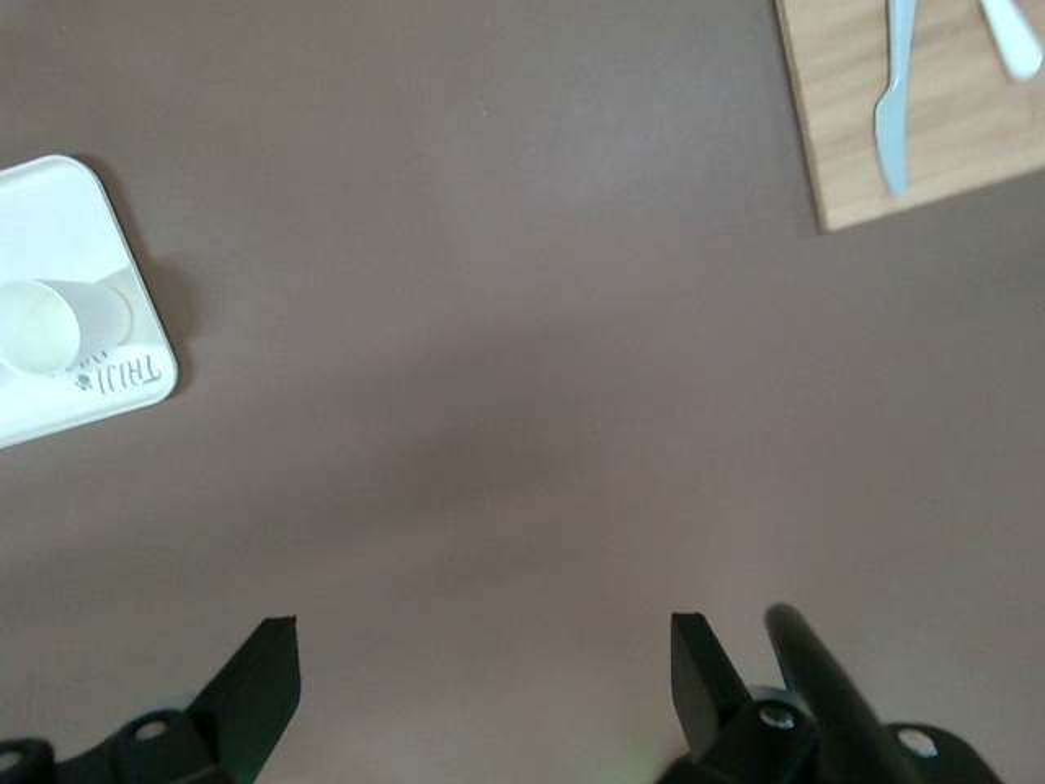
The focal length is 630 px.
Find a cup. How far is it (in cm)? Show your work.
Location: (56, 322)
Edge pixels: (66, 281), (66, 366)
Span in pixels = 366 - 281 = 85 px
Real span ~ 6.6 cm
Distance = focal length * real span / span in pixels = 630 * 6.6 / 85 = 48.9 cm
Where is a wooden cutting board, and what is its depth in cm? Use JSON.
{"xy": [973, 121], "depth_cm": 48.2}
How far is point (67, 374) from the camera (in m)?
0.570
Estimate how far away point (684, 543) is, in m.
0.591
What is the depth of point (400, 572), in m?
0.610
